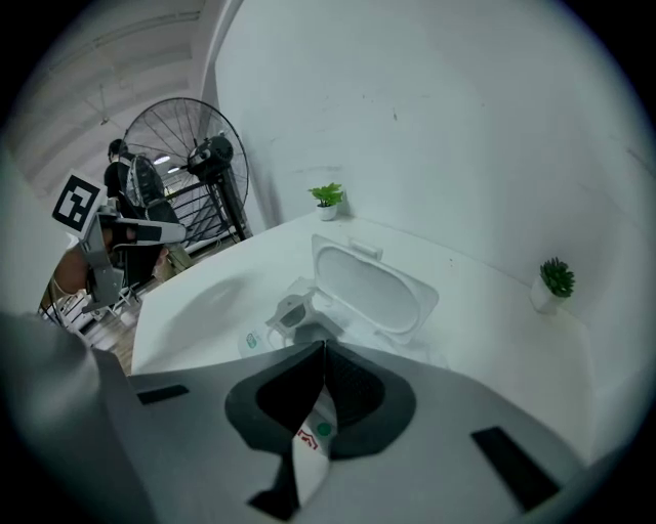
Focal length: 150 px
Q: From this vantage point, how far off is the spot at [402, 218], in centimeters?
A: Approximately 32.7 cm
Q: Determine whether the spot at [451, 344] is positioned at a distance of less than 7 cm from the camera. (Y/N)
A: N
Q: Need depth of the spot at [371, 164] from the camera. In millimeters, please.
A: Approximately 314 mm
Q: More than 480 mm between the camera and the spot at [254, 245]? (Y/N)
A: N
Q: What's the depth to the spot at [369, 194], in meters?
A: Approximately 0.361 m
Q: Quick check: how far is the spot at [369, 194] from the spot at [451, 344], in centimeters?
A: Approximately 35.0 cm
